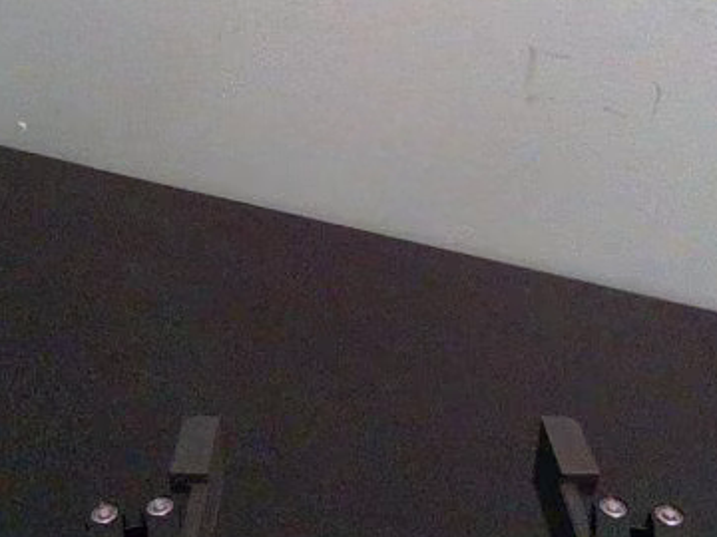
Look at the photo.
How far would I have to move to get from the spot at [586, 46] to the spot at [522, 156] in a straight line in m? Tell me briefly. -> Around 0.062 m.
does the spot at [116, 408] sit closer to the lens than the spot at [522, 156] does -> yes
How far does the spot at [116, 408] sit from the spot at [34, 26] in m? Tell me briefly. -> Approximately 0.209 m.
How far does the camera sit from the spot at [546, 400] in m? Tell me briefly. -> Somewhere near 0.341 m.
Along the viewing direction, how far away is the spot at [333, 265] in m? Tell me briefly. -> The camera is 0.382 m from the spot at [333, 265].
